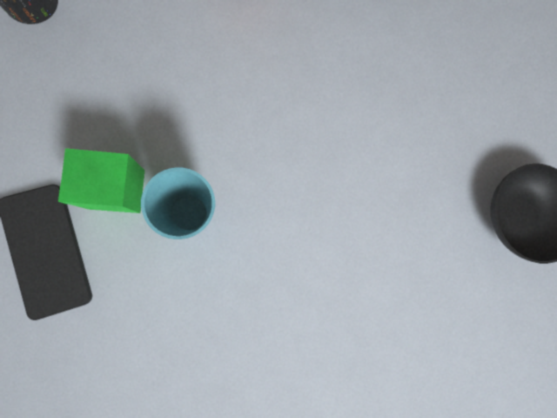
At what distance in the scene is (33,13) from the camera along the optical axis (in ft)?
1.41

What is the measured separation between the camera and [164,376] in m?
0.43

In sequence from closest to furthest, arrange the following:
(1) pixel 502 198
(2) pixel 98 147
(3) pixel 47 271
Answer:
(3) pixel 47 271 < (2) pixel 98 147 < (1) pixel 502 198

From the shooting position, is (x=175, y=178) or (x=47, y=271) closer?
(x=175, y=178)

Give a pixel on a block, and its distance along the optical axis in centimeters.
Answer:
(101, 181), 36.7 centimeters

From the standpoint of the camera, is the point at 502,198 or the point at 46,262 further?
the point at 502,198

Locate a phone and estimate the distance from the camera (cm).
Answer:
(44, 252), 42.0 cm

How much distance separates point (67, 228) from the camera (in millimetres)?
426

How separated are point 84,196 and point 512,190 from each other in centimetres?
52.9

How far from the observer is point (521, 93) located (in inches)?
21.14

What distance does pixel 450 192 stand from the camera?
1.661 feet

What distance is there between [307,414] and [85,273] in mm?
309

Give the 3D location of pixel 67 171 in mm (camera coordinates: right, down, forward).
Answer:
(-204, -37, 364)

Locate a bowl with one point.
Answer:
(527, 212)

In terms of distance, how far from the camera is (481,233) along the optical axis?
50.7 cm

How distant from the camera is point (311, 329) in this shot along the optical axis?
0.46 m

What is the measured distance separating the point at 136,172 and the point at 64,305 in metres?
0.17

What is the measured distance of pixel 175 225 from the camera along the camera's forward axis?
0.44 m

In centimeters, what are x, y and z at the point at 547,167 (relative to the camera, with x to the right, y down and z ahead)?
(35.0, -5.4, 48.9)

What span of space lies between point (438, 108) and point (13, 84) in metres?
0.54

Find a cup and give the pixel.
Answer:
(177, 203)
